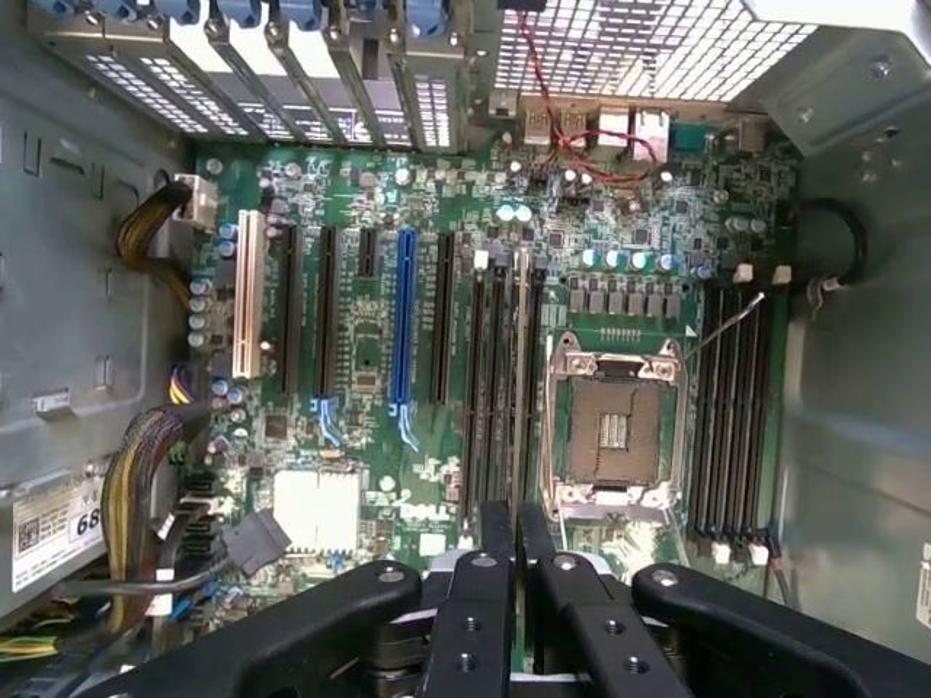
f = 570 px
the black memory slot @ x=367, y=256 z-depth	29.5 centimeters
